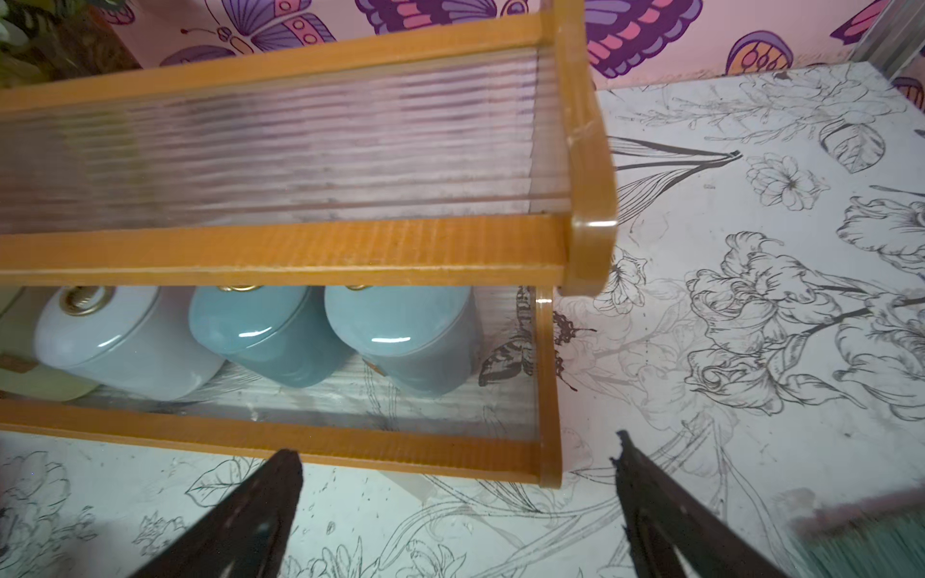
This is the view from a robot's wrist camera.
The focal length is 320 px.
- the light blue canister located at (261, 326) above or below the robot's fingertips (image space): Above
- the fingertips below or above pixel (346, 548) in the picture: Above
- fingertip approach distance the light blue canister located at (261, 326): 8.6 centimetres
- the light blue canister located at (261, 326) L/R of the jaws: Left
